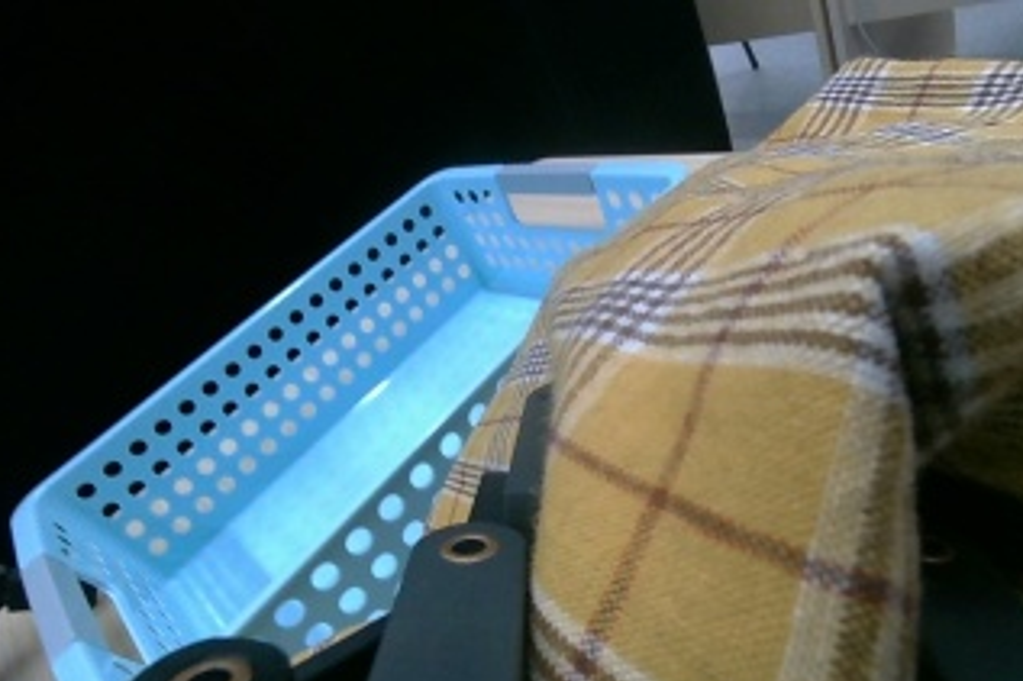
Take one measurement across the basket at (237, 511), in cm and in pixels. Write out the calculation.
Physical span ~ 29.8 cm
Edge pixels: (56, 673), (686, 169)
Span in pixels = sqrt((686 - 56)**2 + (673 - 169)**2) = 807 px
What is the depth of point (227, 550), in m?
0.381
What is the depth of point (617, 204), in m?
0.348
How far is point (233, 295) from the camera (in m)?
1.153
